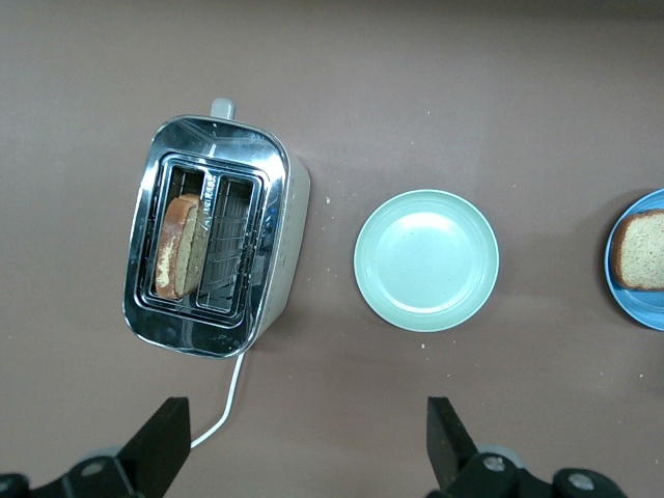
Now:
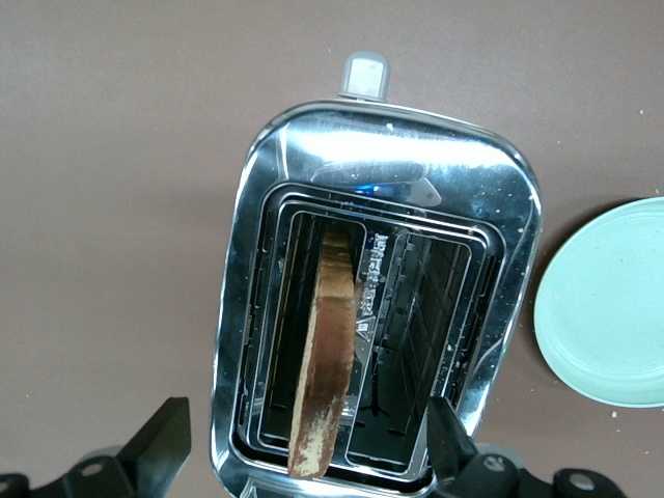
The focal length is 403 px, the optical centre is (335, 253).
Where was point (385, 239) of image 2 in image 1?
[214, 177]
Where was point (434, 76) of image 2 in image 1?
[291, 122]
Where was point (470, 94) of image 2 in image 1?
[312, 133]
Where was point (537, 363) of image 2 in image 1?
[367, 308]
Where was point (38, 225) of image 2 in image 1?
[39, 210]
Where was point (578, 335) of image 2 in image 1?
[389, 286]
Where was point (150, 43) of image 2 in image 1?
[126, 99]
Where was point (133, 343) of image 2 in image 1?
[93, 295]
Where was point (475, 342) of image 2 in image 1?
[259, 231]
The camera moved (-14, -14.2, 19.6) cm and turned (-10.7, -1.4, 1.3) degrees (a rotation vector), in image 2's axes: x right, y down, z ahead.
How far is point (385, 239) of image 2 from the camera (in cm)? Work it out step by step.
In image 1: (214, 177)
Lens distortion: small
Without the rotation = (214, 177) rotated by (10.7, 1.4, -1.3) degrees = (216, 99)
Shift in x = 216 - 385 = -169 px
Pixels from centre = 216 - 335 = -119 px
Depth = (focal length * move right - pixels from centre * move ahead) / shift = (403 * (-14) - (-119) * 19.6) / (-169) = (-5642 - (-2332.4)) / (-169) = -3309.6 / (-169) = 19.6 cm
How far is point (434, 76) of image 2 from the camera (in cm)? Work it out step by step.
In image 1: (291, 122)
Lens distortion: small
Without the rotation = (291, 122) rotated by (10.7, 1.4, -1.3) degrees = (294, 34)
Shift in x = 294 - 434 = -140 px
Pixels from centre = 294 - 335 = -41 px
Depth = (focal length * move right - pixels from centre * move ahead) / shift = (403 * (-14) - (-41) * 19.6) / (-140) = (-5642 - (-803.6)) / (-140) = -4838.4 / (-140) = 34.6 cm
